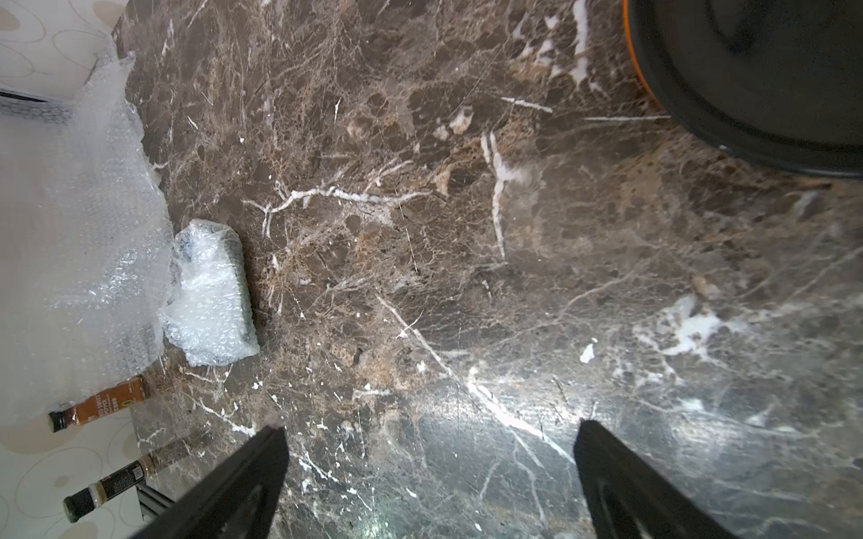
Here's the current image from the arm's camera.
Query: How far is the bubble wrap located at <205, 315> displaced sideways from the gripper fingers?
Result: 23.3 centimetres left
Query: The bubble wrap located at <205, 315>: how far in front of the fingers, along the direction the hand points?
Result: 19.2 centimetres
